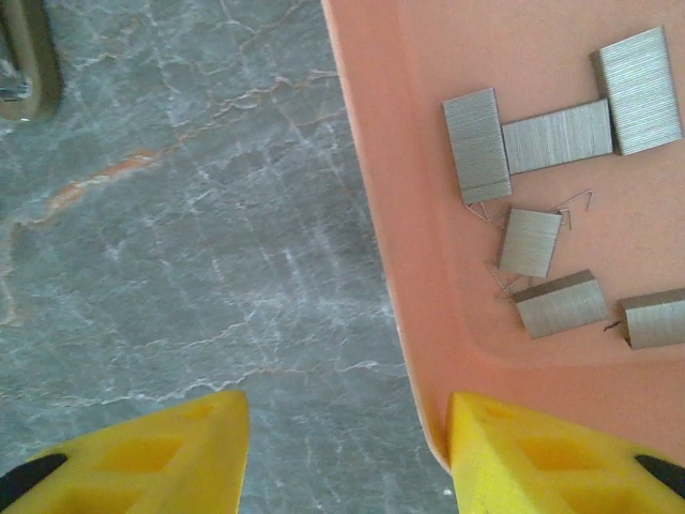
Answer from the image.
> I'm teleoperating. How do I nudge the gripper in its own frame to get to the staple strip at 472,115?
right 31 mm / up 58 mm / forward 41 mm
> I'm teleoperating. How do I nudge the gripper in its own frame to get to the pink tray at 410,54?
right 16 mm / up 72 mm / forward 48 mm
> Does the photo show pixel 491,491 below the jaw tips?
yes
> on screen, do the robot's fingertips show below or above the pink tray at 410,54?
below
